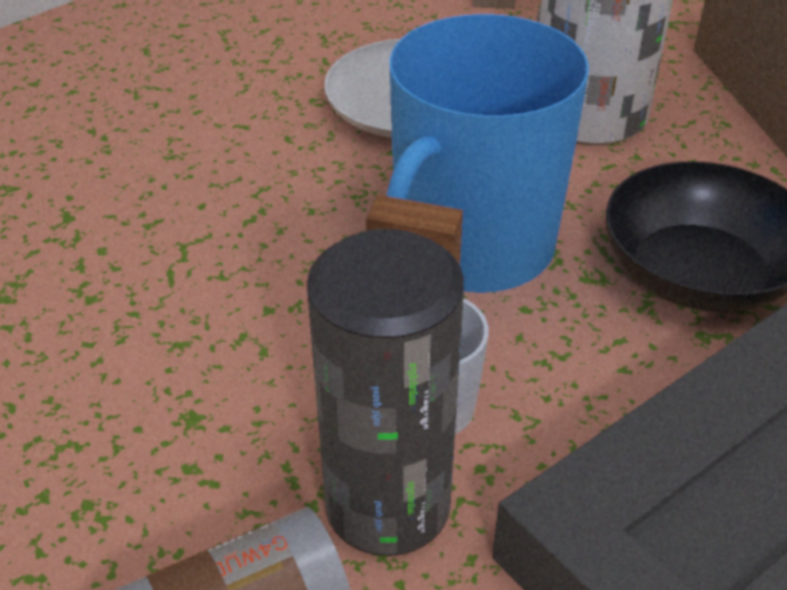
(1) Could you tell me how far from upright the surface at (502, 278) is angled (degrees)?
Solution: 3
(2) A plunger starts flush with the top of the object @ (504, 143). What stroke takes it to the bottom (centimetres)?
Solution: 10
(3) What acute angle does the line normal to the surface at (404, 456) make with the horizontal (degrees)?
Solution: 0
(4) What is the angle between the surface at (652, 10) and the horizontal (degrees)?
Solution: 90
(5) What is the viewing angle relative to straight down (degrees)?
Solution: 47
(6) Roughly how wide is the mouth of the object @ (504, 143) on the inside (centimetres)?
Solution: 9
